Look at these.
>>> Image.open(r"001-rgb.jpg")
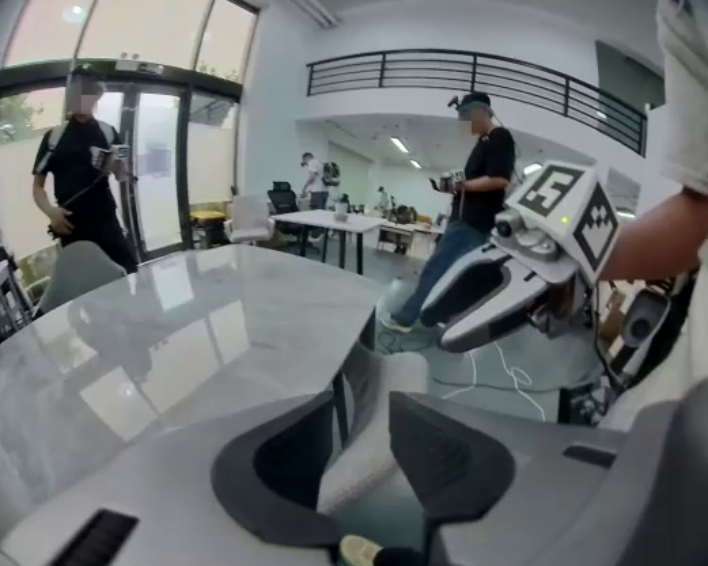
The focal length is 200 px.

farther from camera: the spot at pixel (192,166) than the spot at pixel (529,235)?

yep

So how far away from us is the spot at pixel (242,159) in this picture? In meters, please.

3.04 m

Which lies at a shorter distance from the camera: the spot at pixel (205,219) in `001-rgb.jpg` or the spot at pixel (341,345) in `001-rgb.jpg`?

the spot at pixel (341,345) in `001-rgb.jpg`

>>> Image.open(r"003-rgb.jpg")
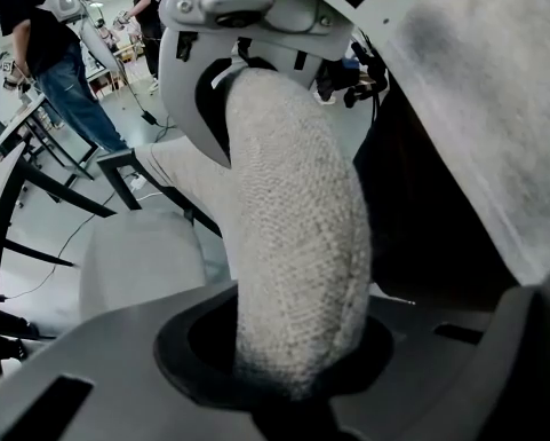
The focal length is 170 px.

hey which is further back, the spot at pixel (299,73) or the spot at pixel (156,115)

the spot at pixel (156,115)

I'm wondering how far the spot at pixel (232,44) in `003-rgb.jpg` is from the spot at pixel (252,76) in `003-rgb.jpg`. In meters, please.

0.02 m

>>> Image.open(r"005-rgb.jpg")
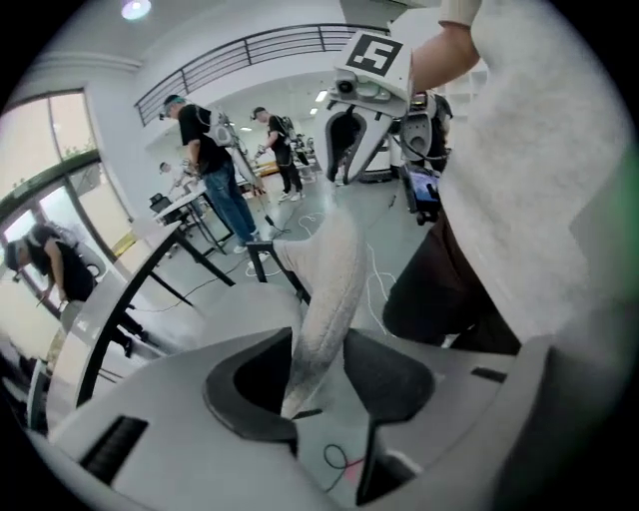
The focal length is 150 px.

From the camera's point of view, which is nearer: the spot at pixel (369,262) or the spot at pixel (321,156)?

the spot at pixel (321,156)

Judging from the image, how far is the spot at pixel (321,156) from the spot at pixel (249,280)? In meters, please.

1.37 m

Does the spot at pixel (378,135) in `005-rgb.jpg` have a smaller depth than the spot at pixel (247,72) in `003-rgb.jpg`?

nope

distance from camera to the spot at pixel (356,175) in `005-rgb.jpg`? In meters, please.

0.17 m

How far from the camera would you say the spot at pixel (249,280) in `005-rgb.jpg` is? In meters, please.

1.32 m

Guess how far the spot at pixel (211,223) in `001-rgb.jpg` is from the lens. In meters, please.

2.83 m

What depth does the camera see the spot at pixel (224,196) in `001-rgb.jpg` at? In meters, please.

3.22 m

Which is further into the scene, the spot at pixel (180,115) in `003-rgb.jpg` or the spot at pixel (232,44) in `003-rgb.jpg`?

the spot at pixel (180,115) in `003-rgb.jpg`

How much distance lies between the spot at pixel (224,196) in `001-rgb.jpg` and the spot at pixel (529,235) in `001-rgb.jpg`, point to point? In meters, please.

4.23 m

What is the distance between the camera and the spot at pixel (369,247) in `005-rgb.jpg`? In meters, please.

1.33 m

